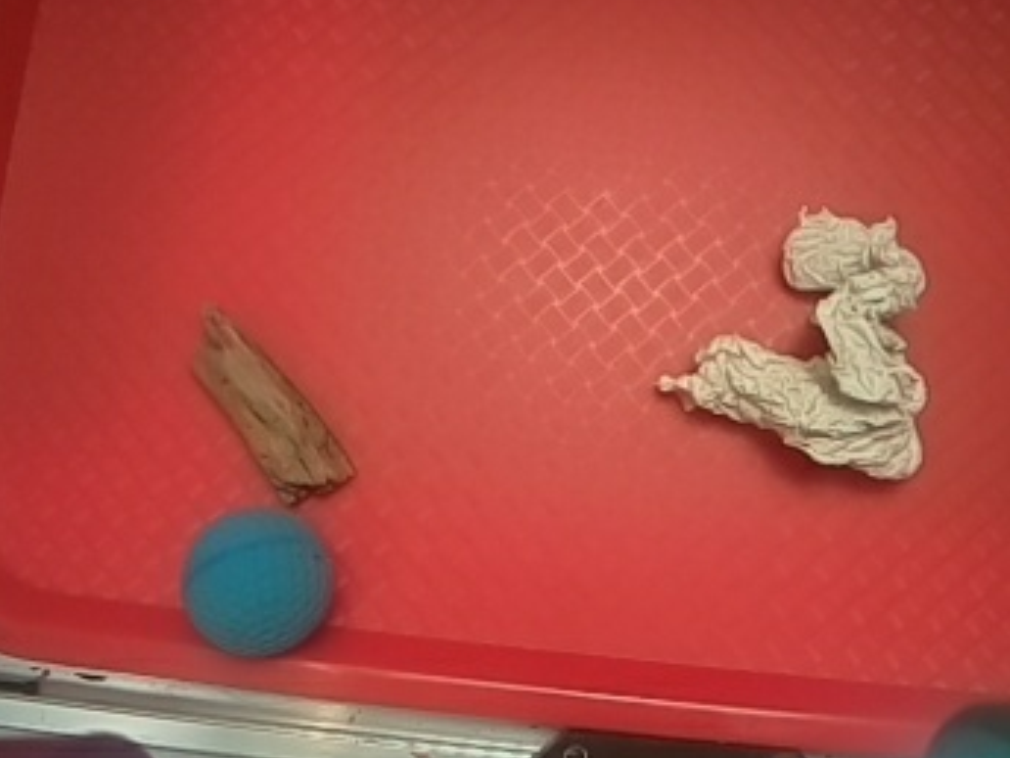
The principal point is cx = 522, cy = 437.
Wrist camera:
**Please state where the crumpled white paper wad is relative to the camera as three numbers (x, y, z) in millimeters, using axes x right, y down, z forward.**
[84, -19, 275]

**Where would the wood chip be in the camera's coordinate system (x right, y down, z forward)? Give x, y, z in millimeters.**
[-70, -8, 278]

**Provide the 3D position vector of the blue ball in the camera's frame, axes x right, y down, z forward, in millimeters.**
[-69, 37, 255]

